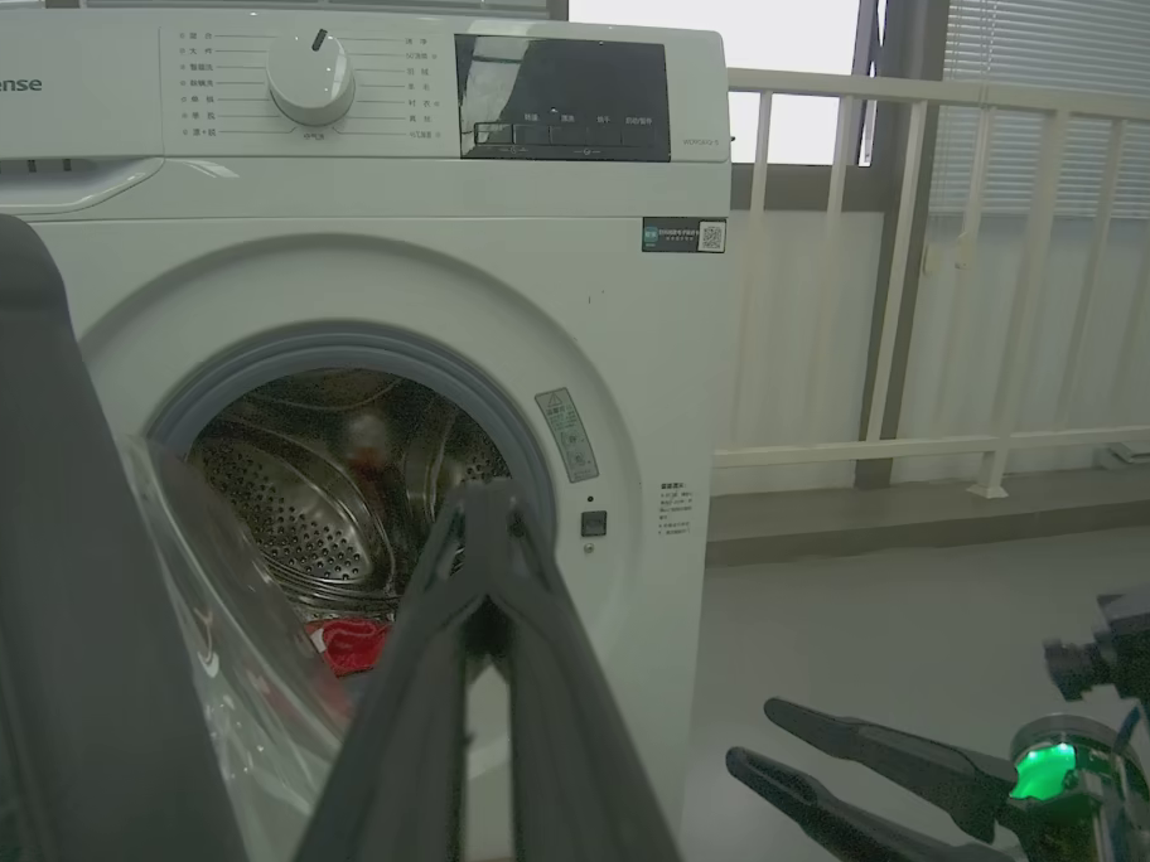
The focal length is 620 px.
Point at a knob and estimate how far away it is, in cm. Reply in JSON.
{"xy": [309, 63], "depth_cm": 39.1}
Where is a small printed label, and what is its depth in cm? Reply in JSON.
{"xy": [672, 233], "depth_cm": 44.8}
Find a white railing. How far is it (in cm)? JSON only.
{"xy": [1004, 439], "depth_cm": 146.3}
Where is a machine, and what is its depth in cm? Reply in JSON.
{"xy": [370, 212], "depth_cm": 41.9}
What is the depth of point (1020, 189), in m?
1.35
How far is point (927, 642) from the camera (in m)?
1.14
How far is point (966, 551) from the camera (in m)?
1.41
